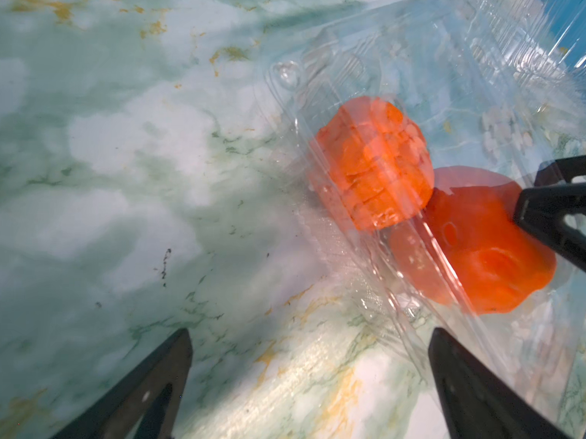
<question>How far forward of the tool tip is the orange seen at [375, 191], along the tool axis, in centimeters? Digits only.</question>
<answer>4.4</answer>
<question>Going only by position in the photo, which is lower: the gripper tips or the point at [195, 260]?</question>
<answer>the gripper tips</answer>
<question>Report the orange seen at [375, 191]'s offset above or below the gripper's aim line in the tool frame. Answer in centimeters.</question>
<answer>3.7 up</answer>
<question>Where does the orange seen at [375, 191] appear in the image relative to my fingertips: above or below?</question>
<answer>above</answer>
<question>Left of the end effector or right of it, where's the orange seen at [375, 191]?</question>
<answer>right</answer>
